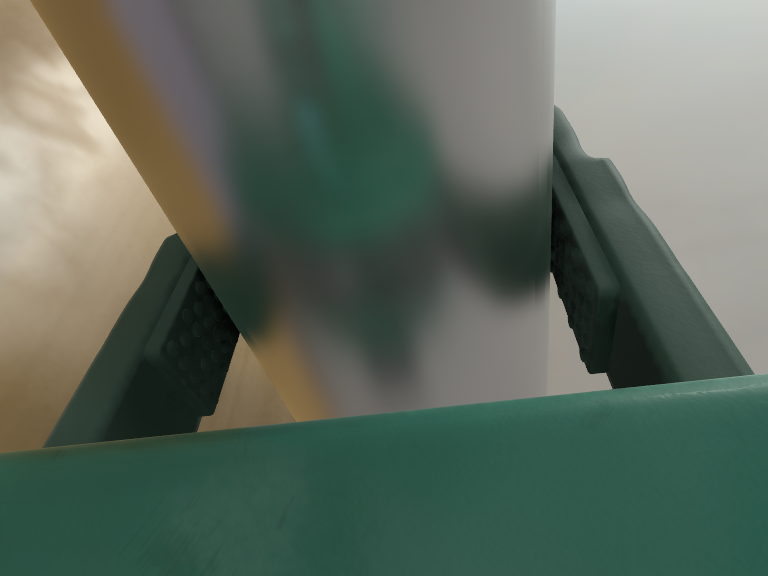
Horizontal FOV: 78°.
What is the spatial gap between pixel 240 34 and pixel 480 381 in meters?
0.072

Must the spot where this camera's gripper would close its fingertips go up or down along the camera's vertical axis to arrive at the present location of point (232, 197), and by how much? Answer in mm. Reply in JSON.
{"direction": "down", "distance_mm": 25}

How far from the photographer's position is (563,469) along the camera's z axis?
0.042 m

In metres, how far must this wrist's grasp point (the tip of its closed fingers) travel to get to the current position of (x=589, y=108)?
0.751

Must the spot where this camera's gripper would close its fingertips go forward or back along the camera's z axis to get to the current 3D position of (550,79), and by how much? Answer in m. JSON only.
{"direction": "back", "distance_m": 0.069}

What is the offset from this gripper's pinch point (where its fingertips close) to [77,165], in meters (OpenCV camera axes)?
(-0.108, -0.006, 0.026)

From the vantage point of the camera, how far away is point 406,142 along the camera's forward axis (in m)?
0.058

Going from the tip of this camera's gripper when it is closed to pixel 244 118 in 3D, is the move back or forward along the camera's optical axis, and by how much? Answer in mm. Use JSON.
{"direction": "back", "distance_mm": 87}

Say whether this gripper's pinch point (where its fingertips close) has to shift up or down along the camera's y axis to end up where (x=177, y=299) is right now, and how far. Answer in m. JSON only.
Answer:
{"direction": "down", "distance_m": 0.040}

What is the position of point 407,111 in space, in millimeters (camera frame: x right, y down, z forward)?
(3, -21, 55)

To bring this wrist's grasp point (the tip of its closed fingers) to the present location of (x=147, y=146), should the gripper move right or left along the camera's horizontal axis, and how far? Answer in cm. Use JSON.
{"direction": "left", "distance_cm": 3.2}

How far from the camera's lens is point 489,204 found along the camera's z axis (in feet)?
0.229

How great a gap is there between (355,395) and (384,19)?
0.210 feet

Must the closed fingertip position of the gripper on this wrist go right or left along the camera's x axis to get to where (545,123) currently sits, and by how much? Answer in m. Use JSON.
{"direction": "right", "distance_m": 0.025}

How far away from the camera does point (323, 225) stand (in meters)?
0.063

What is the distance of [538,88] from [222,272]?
0.056 meters

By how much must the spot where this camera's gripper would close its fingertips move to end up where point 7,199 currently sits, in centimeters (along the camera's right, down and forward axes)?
(-11.2, 1.1, 0.0)

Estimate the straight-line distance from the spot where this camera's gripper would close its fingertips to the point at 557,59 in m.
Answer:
0.925

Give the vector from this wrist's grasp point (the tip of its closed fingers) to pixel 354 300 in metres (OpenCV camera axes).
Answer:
(-0.005, 0.039, -0.068)

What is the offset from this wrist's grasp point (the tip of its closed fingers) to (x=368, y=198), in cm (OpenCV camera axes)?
(-0.2, 2.6, -8.0)
